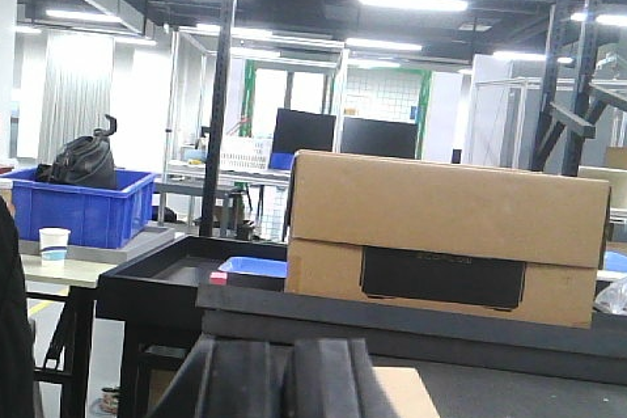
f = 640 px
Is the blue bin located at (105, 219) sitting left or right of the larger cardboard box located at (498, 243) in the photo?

left

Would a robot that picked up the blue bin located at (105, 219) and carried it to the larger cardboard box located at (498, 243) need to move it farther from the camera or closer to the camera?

closer

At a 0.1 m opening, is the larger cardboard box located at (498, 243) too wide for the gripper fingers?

yes

